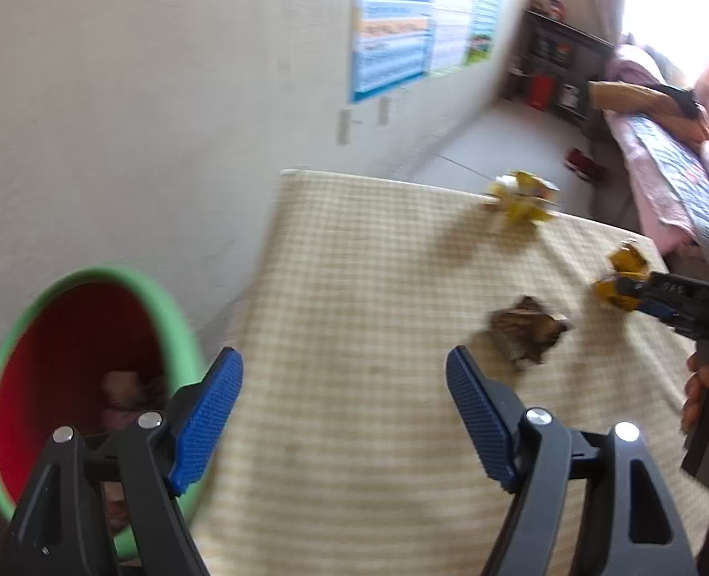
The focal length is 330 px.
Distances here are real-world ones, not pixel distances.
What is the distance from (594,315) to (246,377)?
1.094 feet

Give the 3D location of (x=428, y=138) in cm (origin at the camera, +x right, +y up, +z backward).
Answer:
(28.2, 56.2, -114.9)

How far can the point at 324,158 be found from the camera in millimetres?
691

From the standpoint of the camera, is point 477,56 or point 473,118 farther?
point 473,118

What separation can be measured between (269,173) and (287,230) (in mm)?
310

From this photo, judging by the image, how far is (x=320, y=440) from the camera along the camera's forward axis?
20.5 centimetres

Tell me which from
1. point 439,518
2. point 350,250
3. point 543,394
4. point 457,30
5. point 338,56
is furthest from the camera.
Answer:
point 457,30

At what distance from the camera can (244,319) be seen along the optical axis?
0.853ft

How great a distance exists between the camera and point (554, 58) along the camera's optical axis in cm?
170.0

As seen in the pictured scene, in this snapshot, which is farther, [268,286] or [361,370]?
[268,286]

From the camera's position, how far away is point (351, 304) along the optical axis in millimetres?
274

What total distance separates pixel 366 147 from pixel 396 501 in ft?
2.667

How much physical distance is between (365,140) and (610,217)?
2.817ft

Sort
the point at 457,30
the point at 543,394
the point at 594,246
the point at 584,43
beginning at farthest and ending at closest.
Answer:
the point at 584,43 > the point at 457,30 > the point at 594,246 > the point at 543,394

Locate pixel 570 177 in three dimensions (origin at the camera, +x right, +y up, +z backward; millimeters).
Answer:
(1094, 535, -1353)

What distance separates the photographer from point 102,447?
0.060 meters

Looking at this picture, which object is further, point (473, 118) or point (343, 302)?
point (473, 118)

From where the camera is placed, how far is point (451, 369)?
0.109 meters

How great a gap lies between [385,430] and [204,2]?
497mm

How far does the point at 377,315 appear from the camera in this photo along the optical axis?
26.9 centimetres

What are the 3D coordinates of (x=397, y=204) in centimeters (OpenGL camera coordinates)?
(4.8, 9.2, -35.7)

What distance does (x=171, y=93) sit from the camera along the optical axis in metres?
0.321

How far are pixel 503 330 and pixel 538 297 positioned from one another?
8.3 centimetres
